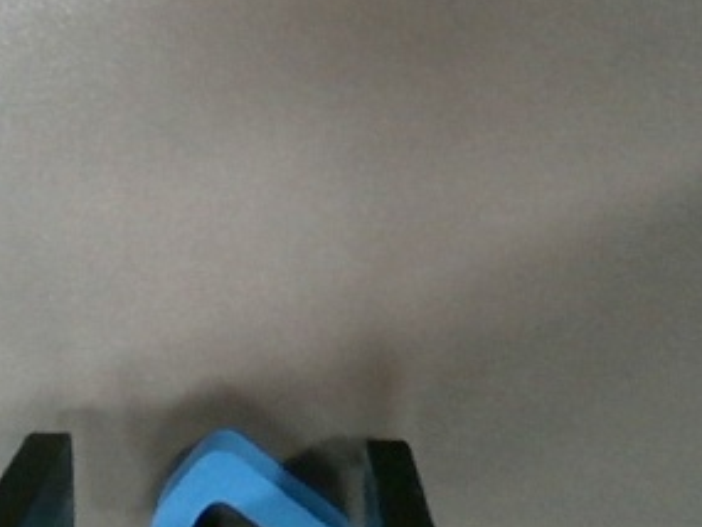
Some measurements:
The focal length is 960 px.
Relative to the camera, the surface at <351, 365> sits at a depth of 162 mm.
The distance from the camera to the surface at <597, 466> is 168 mm.
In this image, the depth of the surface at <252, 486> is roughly 161 mm.
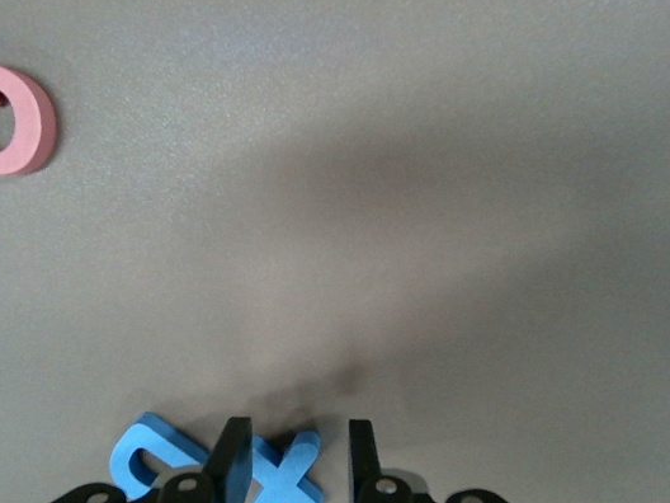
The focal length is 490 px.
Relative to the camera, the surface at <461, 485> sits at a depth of 173 mm.
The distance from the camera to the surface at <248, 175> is 152 mm.
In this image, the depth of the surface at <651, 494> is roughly 172 mm.
